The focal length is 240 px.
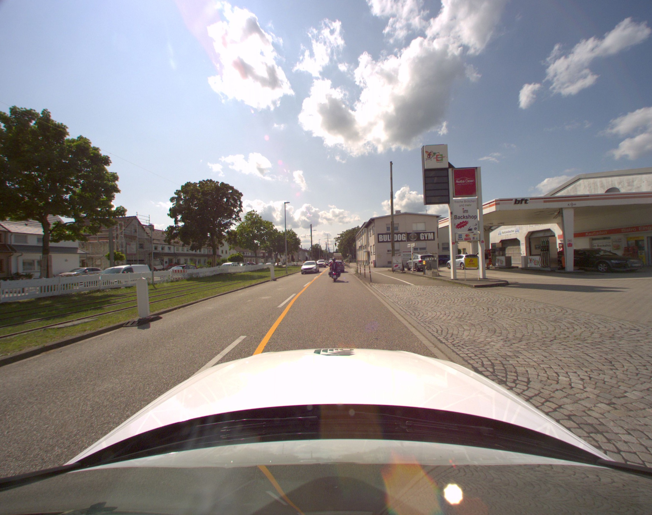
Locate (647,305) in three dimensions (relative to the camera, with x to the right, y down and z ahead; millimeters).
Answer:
(7980, 1234, 6136)

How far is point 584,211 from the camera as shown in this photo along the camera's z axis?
1859 cm

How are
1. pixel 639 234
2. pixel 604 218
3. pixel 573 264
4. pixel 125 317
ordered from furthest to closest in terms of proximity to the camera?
pixel 604 218
pixel 639 234
pixel 573 264
pixel 125 317

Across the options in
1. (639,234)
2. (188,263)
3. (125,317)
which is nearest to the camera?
(125,317)

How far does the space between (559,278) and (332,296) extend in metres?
12.4

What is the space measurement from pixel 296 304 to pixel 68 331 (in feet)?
18.1

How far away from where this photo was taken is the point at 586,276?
13.6m

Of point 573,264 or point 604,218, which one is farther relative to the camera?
point 604,218

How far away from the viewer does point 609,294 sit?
7.91m

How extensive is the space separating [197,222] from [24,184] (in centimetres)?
1479

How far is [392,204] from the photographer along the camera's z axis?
24442 mm

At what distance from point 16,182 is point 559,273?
30608mm

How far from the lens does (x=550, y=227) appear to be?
25748 millimetres

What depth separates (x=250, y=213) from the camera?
4585 cm

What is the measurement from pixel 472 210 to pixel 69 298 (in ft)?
70.5

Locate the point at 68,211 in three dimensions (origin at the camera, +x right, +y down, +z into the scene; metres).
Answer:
(-13.80, -2.34, 12.85)

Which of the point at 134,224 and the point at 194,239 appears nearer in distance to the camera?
the point at 194,239

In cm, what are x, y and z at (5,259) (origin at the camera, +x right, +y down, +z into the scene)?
(-3255, 38, 2444)

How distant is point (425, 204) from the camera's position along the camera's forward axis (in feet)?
43.6

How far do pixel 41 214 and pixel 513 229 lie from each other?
42773 millimetres

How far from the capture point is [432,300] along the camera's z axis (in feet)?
26.5

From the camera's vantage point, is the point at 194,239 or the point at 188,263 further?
the point at 188,263

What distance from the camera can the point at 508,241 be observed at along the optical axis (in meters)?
32.8
